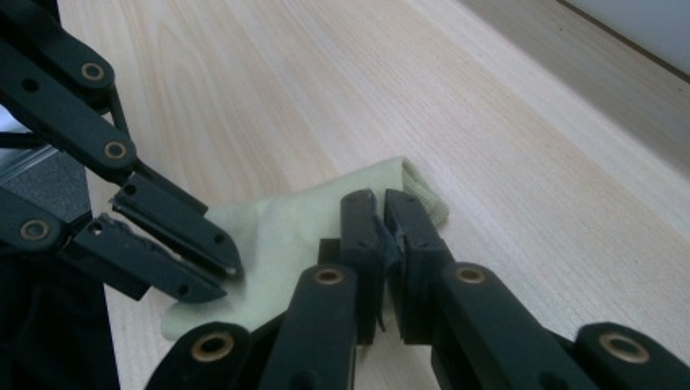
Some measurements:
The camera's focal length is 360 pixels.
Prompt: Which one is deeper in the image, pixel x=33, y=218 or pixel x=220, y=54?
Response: pixel x=220, y=54

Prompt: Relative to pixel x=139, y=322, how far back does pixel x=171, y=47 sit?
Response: 0.075 m

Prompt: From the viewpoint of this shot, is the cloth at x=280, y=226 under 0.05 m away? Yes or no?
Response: no

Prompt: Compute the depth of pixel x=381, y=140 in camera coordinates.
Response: 0.153 m

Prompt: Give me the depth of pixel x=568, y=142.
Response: 0.134 m

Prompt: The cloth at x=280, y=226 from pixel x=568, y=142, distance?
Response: 0.112 m

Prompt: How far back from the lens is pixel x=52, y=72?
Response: 0.093 m

